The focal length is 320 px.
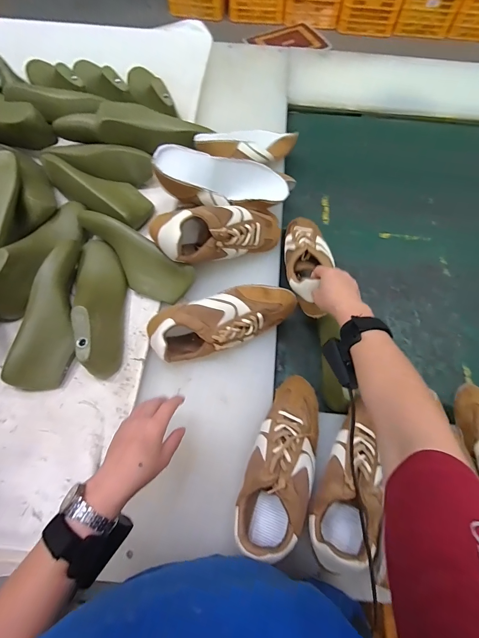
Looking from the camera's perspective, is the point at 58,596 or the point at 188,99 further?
the point at 188,99

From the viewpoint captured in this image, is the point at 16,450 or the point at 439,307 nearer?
the point at 16,450

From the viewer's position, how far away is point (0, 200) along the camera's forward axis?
1.973 ft

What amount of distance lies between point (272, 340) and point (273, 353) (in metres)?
0.03

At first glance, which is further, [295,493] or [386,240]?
[386,240]

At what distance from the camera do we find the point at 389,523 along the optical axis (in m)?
0.26

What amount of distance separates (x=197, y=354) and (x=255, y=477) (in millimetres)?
209

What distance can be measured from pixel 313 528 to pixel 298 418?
0.14 meters

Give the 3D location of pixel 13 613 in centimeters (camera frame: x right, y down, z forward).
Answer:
(-19.6, 25.4, 30.8)

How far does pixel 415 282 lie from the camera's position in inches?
27.24

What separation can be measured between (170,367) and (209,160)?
38.1cm

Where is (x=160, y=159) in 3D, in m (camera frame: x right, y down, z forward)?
(-0.135, -0.275, 0.543)

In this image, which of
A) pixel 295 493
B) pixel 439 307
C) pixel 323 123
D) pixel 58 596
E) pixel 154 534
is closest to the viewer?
pixel 58 596

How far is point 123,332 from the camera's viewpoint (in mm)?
603

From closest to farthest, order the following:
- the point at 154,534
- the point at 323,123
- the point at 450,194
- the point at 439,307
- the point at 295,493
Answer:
the point at 295,493, the point at 154,534, the point at 439,307, the point at 450,194, the point at 323,123

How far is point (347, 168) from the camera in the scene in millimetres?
873

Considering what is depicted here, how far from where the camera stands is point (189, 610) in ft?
0.76

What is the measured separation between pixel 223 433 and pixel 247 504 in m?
0.11

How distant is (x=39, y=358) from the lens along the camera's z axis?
1.808 ft

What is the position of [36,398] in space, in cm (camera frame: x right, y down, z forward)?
(-34.0, 13.1, 56.9)

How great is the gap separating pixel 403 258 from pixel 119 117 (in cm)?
69.9

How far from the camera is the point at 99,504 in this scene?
1.169ft

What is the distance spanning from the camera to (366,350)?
0.37 meters
